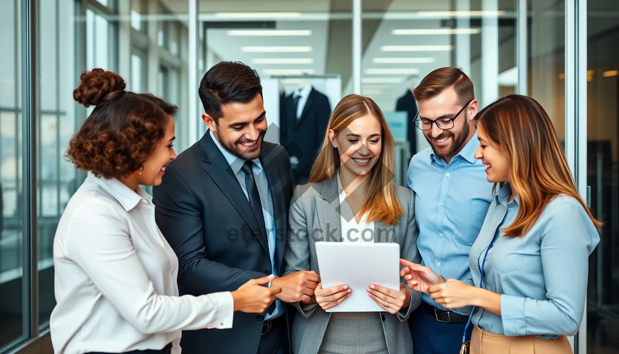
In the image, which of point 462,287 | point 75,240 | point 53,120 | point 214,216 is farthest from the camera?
point 53,120

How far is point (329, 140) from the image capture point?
91.3 inches

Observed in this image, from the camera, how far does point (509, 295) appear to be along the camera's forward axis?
66.8 inches

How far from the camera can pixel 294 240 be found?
224 centimetres

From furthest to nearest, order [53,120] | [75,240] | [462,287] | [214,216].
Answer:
1. [53,120]
2. [214,216]
3. [462,287]
4. [75,240]

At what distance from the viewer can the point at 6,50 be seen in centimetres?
324

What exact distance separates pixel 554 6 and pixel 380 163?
9.19ft

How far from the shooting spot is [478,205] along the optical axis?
86.2 inches

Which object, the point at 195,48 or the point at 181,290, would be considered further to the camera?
the point at 195,48

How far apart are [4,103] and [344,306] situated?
2488 millimetres

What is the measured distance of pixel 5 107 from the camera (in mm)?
3182

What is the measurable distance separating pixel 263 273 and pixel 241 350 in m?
0.32

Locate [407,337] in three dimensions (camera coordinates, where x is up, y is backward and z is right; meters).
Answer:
(-0.68, -2.21, 0.41)

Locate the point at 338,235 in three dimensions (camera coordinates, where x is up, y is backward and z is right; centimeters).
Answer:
(-24, -218, 12)

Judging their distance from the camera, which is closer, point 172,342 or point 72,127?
point 172,342

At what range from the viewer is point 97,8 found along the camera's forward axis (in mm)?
5004

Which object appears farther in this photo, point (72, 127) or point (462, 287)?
point (72, 127)

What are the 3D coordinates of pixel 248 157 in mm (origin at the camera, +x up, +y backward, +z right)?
(84, -2203, -256)

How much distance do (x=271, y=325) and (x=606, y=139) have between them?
10.4 ft

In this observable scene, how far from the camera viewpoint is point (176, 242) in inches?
82.1

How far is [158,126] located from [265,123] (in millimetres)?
714

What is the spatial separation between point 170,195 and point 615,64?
3408 millimetres

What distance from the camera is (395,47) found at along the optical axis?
4.91m
